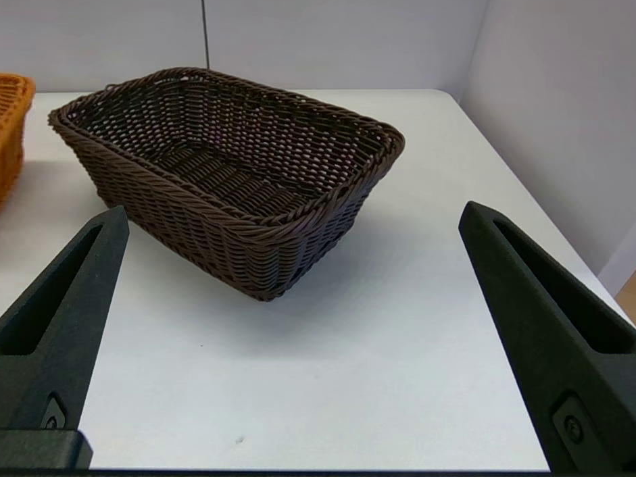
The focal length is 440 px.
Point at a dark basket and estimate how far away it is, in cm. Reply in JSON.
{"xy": [238, 165], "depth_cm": 51.1}
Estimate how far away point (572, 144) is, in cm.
44.6
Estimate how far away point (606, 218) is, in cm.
40.1
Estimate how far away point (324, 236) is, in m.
0.358
